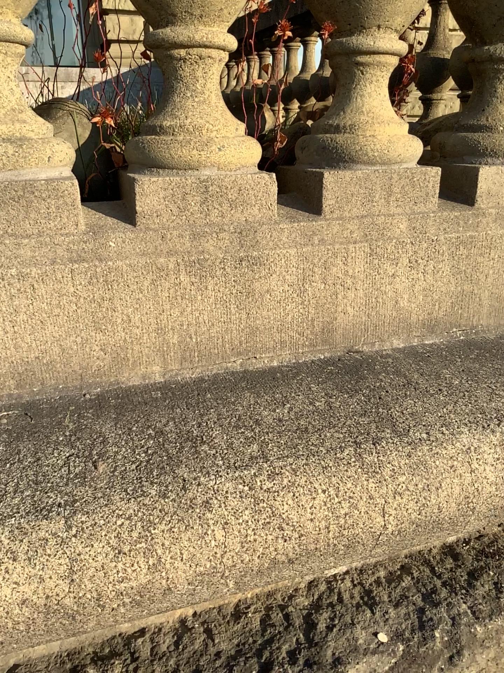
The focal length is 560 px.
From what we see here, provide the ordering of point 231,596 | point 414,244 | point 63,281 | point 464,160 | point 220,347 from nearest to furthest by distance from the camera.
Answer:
point 231,596 < point 63,281 < point 220,347 < point 414,244 < point 464,160

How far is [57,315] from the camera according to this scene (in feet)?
2.22

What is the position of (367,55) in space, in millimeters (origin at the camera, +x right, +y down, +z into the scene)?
(163, -383, 782)

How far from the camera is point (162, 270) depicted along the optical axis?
704mm

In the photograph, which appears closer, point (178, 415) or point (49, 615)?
point (49, 615)

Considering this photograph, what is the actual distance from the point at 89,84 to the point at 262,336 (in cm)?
48

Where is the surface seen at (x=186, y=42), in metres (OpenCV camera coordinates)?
(-0.08, -0.36, 0.70)

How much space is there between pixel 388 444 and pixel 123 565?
312mm

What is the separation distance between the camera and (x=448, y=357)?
830mm

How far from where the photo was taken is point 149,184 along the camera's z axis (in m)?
0.70

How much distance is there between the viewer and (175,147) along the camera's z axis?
0.71 metres

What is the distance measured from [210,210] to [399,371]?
34 cm

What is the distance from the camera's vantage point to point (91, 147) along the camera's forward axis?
0.84 meters

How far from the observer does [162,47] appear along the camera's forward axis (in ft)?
2.34

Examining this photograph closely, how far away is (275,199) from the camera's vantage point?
83 centimetres

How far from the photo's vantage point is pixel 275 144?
3.10 ft

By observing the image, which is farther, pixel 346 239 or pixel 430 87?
pixel 430 87

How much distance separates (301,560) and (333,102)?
0.63m

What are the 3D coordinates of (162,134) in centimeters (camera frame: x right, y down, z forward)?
(-11, -25, 72)

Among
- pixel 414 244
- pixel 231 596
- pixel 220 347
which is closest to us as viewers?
pixel 231 596

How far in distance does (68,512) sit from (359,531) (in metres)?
0.30

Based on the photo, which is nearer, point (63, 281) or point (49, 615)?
point (49, 615)

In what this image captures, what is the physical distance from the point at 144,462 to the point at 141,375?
172 millimetres
